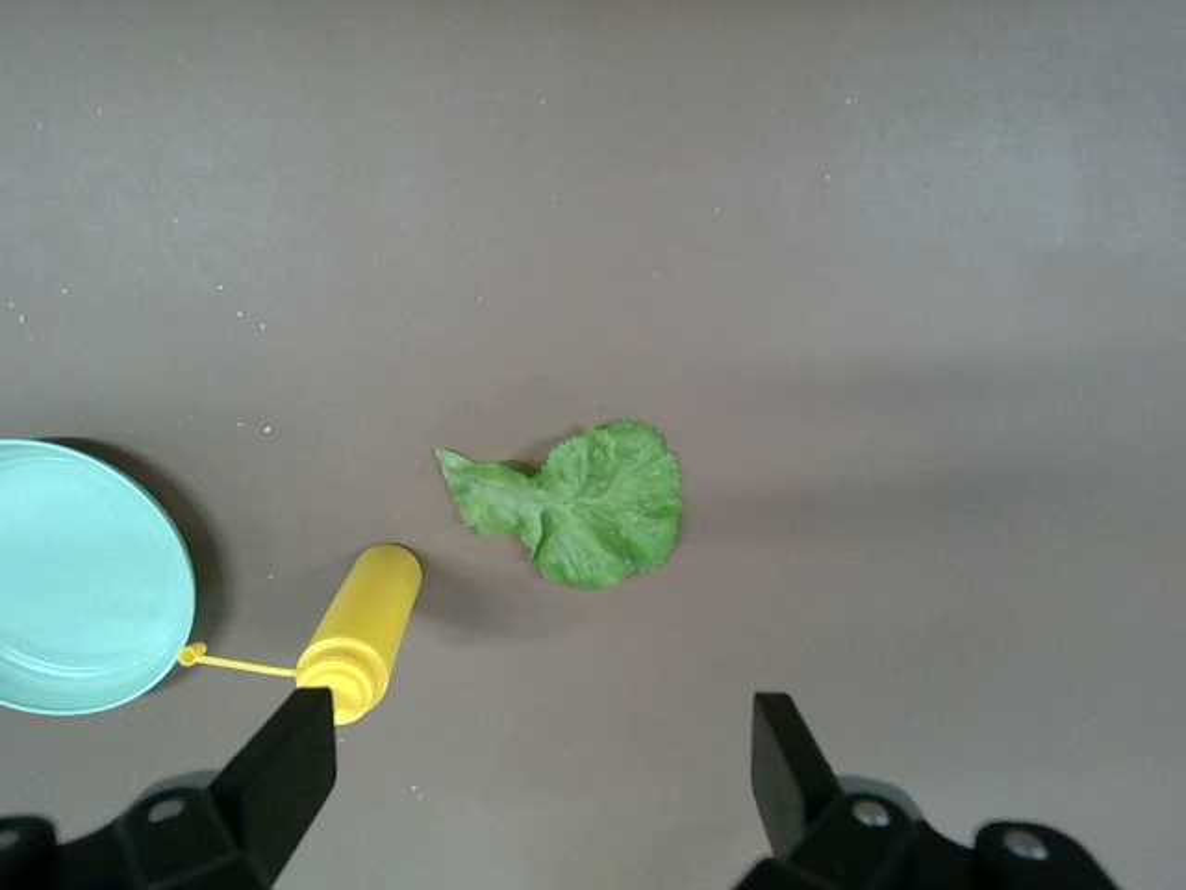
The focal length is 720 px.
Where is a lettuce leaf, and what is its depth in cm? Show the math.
Location: (595, 518)
Opposite edges: (473, 526), (678, 494)
Span in pixels = sqrt((678 - 473)^2 + (526 - 494)^2) = 207 px
Real span: about 14.2 cm
Depth = focal length * real span / span in pixels = 720 * 14.2 / 207 = 49.4 cm
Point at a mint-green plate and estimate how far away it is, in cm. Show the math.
Location: (97, 575)
Opposite edges: (98, 460), (98, 711)
Span in pixels = 711 - 460 = 251 px
Real span: about 17.8 cm
Depth = focal length * real span / span in pixels = 720 * 17.8 / 251 = 51.1 cm
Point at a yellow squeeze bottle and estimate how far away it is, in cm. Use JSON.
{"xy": [353, 649], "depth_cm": 37.9}
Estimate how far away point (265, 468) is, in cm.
48.5
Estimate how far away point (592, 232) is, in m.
0.453
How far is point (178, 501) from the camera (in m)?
0.490
